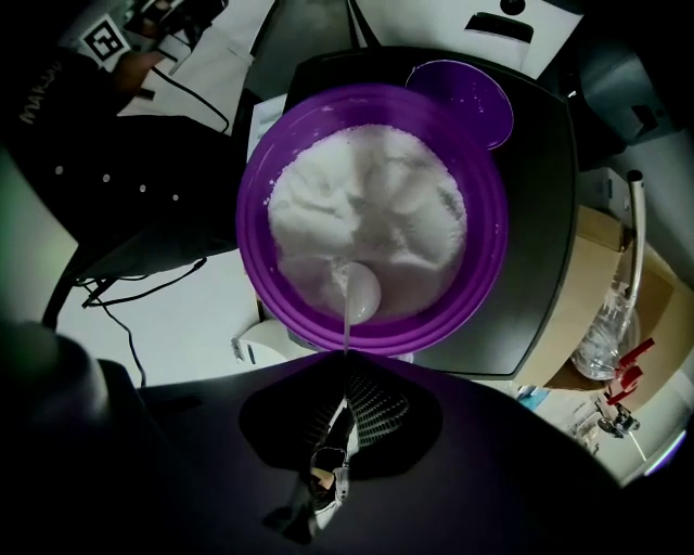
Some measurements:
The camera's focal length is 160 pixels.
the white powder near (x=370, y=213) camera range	12.0cm
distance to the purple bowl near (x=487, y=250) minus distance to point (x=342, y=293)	-5.0cm
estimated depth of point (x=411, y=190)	10.5cm
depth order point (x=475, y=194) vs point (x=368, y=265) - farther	point (x=368, y=265)
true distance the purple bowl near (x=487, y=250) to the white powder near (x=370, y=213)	8.5cm
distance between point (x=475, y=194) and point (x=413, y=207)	4.2cm
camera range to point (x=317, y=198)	12.3cm
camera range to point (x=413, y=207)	10.8cm
